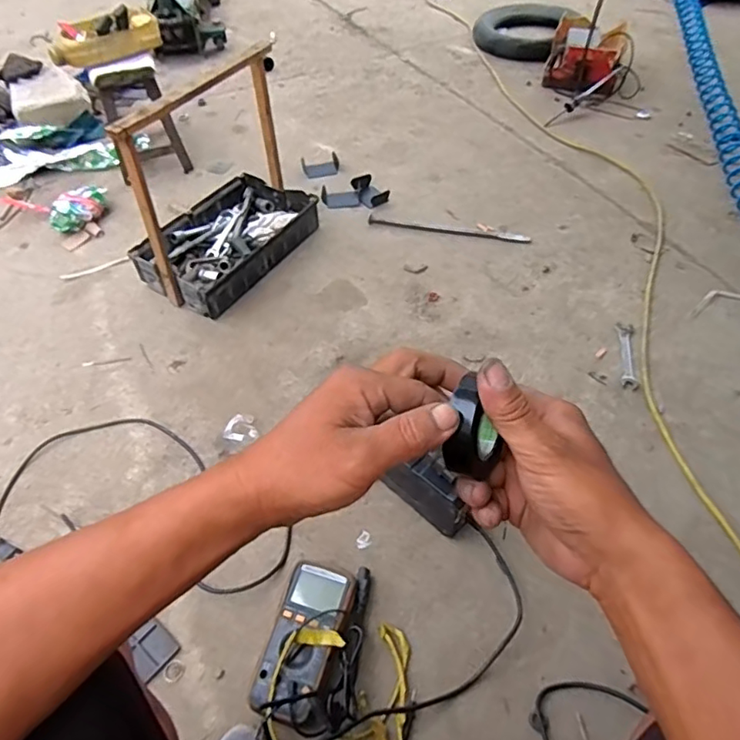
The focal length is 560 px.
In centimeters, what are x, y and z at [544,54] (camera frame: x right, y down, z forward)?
(46.4, -83.8, 146.2)

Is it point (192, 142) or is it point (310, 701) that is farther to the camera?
point (192, 142)

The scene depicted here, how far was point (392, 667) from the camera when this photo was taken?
26.97 inches

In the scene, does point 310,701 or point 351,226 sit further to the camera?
point 351,226

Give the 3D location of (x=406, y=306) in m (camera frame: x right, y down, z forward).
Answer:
(0.067, -0.117, 1.033)

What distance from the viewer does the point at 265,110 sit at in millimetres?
992

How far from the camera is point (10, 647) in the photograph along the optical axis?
0.25m

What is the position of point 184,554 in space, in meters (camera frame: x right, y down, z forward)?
(-0.092, 0.092, 0.281)

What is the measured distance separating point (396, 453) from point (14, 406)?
2.786 ft

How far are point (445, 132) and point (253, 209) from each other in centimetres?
53.1

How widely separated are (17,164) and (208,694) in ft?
3.93

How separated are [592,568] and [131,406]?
78.8 cm

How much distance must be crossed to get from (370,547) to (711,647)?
21.66 inches

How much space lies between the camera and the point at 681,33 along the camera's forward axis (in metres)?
1.50

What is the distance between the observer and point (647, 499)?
83.2 centimetres

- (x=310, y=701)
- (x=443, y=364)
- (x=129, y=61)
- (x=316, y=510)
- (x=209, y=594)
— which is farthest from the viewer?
(x=129, y=61)

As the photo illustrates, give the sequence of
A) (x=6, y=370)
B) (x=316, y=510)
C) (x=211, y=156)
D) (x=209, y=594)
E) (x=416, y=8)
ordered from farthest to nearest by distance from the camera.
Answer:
(x=416, y=8)
(x=211, y=156)
(x=6, y=370)
(x=209, y=594)
(x=316, y=510)

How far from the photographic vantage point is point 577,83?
1.37 metres

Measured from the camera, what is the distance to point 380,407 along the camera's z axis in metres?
0.31

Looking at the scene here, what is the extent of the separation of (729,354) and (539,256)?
1.218 feet

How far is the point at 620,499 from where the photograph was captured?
0.962 feet

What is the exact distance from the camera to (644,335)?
3.148 ft
